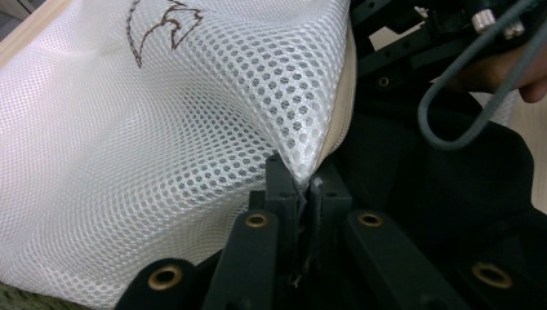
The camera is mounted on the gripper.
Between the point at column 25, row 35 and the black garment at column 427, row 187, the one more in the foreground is the black garment at column 427, row 187.
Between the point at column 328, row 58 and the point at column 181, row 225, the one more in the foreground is the point at column 328, row 58.
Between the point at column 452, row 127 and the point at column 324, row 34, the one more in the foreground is the point at column 324, row 34.
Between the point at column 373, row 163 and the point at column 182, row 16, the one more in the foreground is the point at column 182, row 16.
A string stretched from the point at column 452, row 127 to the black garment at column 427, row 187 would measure 5 cm.
